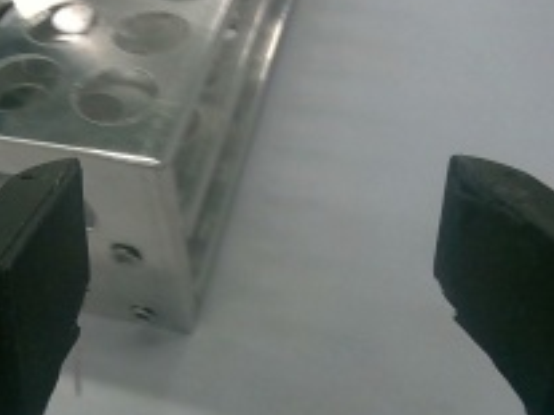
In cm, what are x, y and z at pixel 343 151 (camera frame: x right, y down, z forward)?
(2.5, -2.1, 22.3)

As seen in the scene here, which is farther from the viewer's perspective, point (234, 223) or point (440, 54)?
point (440, 54)

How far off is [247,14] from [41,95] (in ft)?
0.23

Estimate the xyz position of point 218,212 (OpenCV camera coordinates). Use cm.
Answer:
(-1.9, 0.2, 18.0)

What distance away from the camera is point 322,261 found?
0.19 meters

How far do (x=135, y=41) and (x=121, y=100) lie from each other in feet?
0.07

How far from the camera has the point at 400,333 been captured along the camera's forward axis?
0.17m

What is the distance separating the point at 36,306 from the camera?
74 mm

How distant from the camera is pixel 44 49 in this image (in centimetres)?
13.6

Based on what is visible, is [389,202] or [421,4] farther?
[421,4]

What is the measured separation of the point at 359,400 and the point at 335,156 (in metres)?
0.09

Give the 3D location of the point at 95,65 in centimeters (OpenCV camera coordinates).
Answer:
(-4.3, -3.3, 13.3)

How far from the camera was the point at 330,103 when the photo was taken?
0.24 m

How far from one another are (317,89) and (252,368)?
0.411 feet

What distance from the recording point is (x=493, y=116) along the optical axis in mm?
236

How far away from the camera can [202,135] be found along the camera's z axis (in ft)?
0.48

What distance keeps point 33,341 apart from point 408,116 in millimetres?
190

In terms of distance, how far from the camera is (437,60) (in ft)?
0.85

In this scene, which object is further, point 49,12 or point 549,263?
point 49,12

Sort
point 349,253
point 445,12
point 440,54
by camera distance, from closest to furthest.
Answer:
point 349,253, point 440,54, point 445,12

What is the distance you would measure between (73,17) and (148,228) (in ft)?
0.20

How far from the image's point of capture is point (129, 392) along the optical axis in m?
0.16

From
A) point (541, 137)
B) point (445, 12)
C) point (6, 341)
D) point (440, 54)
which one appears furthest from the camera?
point (445, 12)
